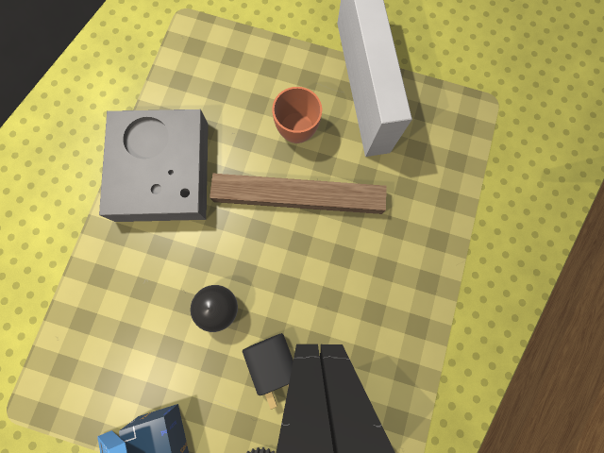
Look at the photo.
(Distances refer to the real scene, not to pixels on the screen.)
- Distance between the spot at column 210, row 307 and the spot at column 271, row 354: 7cm
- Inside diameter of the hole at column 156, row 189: 1cm
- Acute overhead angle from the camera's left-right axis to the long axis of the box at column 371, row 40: 81°
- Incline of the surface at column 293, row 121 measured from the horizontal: 0°
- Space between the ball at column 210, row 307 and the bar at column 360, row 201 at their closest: 9cm
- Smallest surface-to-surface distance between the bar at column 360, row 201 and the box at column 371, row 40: 4cm
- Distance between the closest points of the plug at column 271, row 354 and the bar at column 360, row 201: 13cm
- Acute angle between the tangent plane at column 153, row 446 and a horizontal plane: 0°
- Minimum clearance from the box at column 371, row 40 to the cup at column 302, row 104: 4cm
